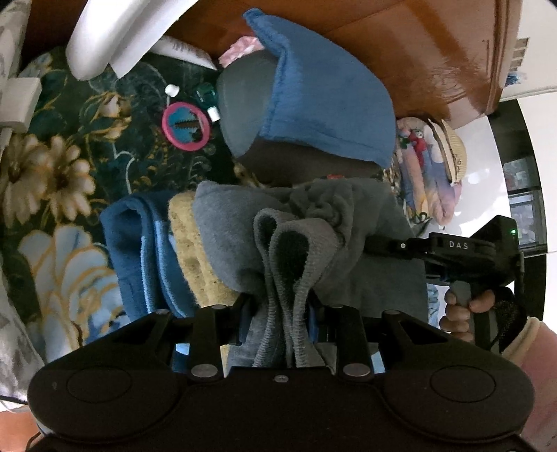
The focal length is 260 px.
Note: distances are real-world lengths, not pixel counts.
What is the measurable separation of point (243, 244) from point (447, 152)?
999 millimetres

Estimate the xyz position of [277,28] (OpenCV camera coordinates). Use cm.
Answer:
(-0.8, -26.1, 25.7)

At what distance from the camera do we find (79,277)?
18.4 cm

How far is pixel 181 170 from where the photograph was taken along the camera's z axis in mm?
286

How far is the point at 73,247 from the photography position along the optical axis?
0.18m

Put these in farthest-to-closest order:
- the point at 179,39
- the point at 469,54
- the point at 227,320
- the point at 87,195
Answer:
1. the point at 469,54
2. the point at 179,39
3. the point at 87,195
4. the point at 227,320

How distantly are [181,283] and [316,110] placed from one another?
24.2cm

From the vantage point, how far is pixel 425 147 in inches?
33.51

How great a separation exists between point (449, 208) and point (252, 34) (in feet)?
2.98

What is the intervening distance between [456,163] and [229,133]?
3.001ft

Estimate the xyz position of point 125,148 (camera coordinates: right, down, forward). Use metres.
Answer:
(-0.169, -0.090, 0.230)

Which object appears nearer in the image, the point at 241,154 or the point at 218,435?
the point at 218,435

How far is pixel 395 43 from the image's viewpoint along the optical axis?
1.211 ft

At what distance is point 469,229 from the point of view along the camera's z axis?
1482mm

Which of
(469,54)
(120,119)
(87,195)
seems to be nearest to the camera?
(87,195)

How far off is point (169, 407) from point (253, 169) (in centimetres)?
34.7

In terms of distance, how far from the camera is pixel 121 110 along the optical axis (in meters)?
0.22

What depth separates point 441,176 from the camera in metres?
0.84

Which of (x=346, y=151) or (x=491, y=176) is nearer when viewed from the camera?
(x=346, y=151)

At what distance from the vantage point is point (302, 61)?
0.862ft

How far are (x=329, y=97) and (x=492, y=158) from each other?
168.0cm

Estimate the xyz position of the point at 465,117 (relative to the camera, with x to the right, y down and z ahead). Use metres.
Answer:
(0.939, -0.597, 1.003)

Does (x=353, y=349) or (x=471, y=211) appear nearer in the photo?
(x=353, y=349)
